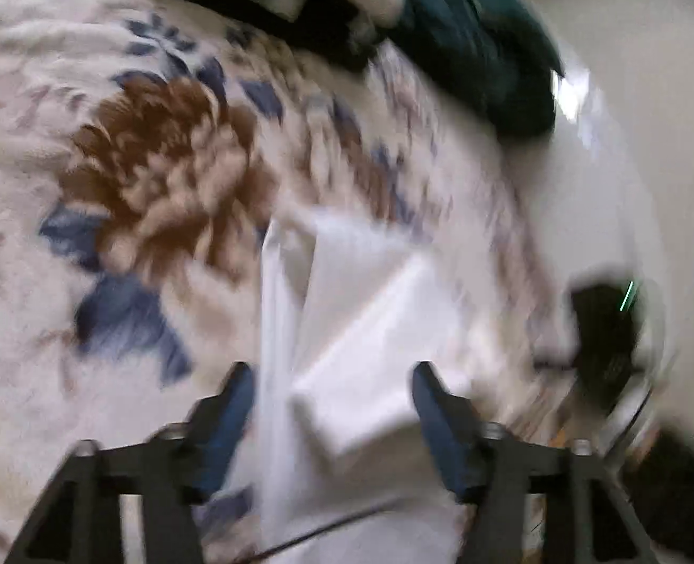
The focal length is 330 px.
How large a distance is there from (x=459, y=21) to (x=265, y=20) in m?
0.427

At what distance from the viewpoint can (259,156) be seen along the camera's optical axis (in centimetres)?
22.2

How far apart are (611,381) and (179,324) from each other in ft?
1.202

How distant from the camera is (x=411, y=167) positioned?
16.53 inches

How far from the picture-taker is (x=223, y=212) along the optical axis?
0.188m

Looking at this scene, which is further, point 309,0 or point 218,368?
point 309,0

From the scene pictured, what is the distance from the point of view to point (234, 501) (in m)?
0.145

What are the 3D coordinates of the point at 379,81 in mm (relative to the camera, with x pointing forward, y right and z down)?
(436, 52, -304)

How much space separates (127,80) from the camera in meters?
0.145

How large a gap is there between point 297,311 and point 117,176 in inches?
5.38

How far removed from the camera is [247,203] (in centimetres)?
20.3

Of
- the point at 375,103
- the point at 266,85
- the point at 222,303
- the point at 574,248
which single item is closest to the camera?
the point at 222,303

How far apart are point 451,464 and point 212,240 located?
163 mm

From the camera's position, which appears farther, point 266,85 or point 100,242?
point 266,85

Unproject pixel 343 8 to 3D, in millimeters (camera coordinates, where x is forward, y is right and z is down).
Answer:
(282, -1, -313)

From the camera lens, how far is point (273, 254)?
0.208 m

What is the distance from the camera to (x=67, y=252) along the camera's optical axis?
0.360 feet

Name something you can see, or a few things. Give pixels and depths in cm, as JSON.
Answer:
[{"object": "dark teal garment", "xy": [477, 37], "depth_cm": 48.0}]
